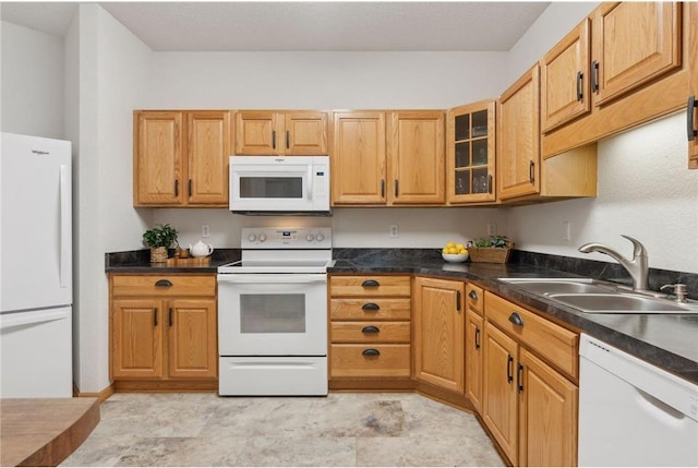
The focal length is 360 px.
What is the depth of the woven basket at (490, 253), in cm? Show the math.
Endpoints: (468, 252), (513, 249)
Actual span ≈ 34.9 cm
Span in the image = √((513 - 468)² + (252 - 249)²) = 45 px
Depth = focal length × actual span / span in the image = 360 × 34.9 / 45 = 279.2 cm
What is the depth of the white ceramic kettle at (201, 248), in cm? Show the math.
Endpoints: (189, 248), (213, 248)
Actual span ≈ 20.3 cm
Span in the image = 213 - 189 = 24 px
Depth = focal length × actual span / span in the image = 360 × 20.3 / 24 = 304.5 cm
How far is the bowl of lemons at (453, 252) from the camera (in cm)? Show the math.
Endpoints: (441, 252), (468, 252)
Actual span ≈ 21.6 cm
Span in the image = 468 - 441 = 27 px
Depth = focal length × actual span / span in the image = 360 × 21.6 / 27 = 288.0 cm
